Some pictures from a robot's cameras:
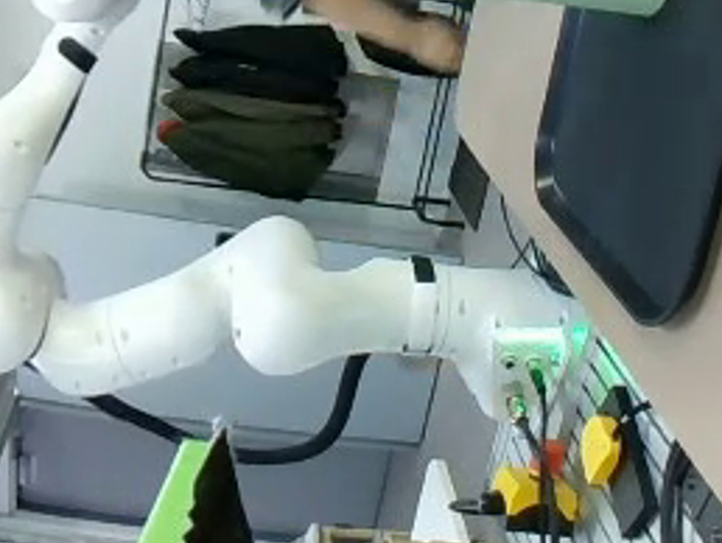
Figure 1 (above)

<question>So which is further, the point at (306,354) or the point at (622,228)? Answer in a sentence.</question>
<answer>From the camera's viewpoint, the farther of the point at (306,354) and the point at (622,228) is the point at (306,354).</answer>
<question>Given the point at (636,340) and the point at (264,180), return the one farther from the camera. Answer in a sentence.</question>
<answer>In terms of distance to the camera, between the point at (636,340) and the point at (264,180) the larger belongs to the point at (264,180).</answer>
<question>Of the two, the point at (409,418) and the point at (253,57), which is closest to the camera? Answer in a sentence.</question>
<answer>In this photo, of the point at (409,418) and the point at (253,57), the one closer to the camera is the point at (253,57).</answer>
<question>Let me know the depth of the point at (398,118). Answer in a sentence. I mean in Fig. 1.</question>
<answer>The camera is separated from the point at (398,118) by 4.86m.</answer>
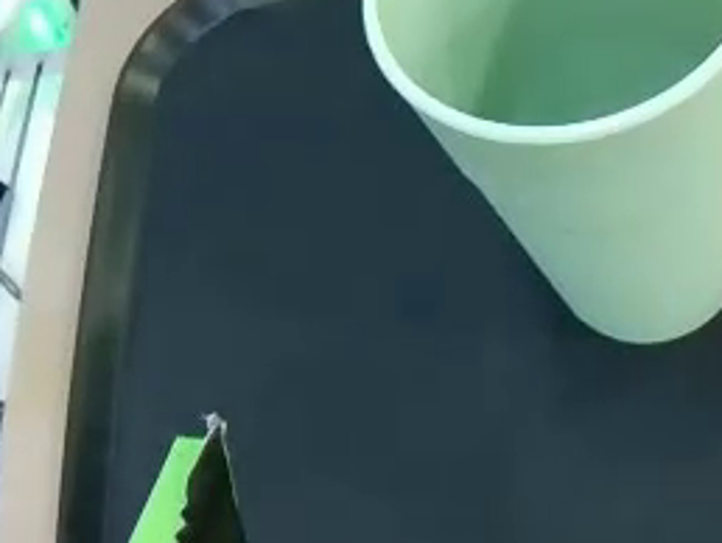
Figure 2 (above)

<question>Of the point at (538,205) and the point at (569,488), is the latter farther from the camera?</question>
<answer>yes</answer>
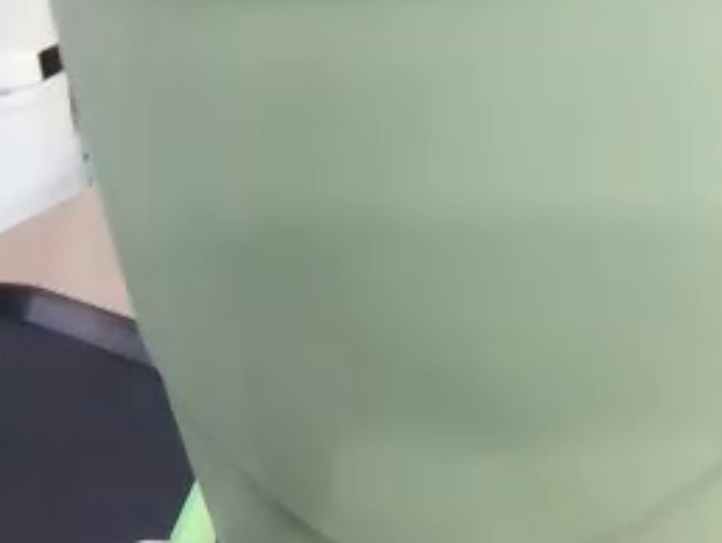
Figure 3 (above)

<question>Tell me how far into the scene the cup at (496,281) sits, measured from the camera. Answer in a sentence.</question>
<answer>The cup at (496,281) sits 0.06m from the camera.</answer>
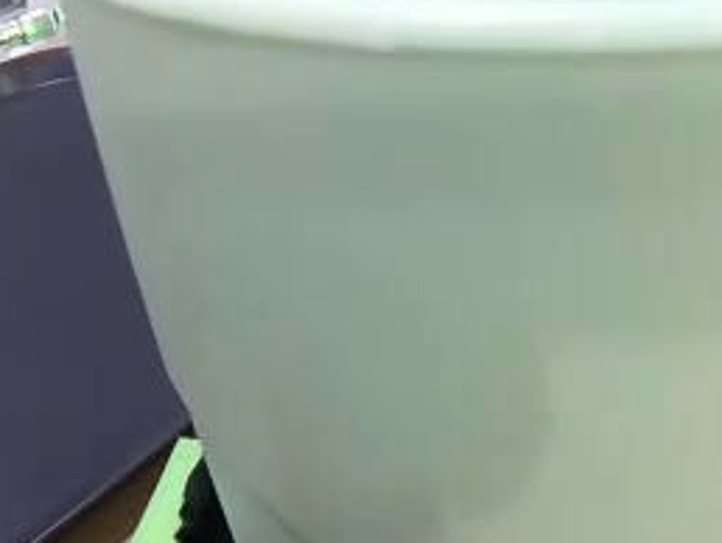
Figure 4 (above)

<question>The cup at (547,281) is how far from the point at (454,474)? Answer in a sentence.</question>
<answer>The point at (454,474) and the cup at (547,281) sit about 0.02m from each other.</answer>
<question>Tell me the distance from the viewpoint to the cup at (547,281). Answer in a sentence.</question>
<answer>The cup at (547,281) sits 0.06m from the camera.</answer>
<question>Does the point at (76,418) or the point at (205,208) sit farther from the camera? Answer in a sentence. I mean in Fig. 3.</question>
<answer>Of the point at (76,418) and the point at (205,208), the one farther from the camera is the point at (76,418).</answer>
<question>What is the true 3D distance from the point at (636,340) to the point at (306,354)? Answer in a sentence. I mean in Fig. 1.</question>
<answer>Going straight from the point at (636,340) to the point at (306,354) covers 0.52m.</answer>
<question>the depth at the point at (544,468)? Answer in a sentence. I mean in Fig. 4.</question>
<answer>Along the camera's viewing axis, the point at (544,468) is 0.07m out.</answer>
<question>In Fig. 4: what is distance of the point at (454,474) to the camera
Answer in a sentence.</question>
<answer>Relative to the camera, the point at (454,474) sits at a depth of 0.07m.</answer>
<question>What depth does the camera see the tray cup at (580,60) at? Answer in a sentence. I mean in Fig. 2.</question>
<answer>The camera is separated from the tray cup at (580,60) by 0.28m.</answer>
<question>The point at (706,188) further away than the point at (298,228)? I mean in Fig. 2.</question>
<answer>no</answer>
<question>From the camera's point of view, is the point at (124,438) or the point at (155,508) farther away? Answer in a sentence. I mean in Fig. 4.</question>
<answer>Between the point at (155,508) and the point at (124,438), the greater distance from the camera belongs to the point at (124,438).</answer>
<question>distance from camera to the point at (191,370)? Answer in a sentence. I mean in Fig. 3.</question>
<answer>The point at (191,370) lies at roughly 0.08m from the camera.</answer>
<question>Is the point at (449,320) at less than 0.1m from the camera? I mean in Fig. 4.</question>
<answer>yes</answer>
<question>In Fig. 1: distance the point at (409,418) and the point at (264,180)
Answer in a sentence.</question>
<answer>Between the point at (409,418) and the point at (264,180), the distance is 1.43m.</answer>
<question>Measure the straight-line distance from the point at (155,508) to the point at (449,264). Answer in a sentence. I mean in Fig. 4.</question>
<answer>The direct distance between the point at (155,508) and the point at (449,264) works out to 0.08m.</answer>
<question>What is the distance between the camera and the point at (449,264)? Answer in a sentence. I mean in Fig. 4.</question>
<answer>The point at (449,264) appears at a camera distance of 0.06m.</answer>
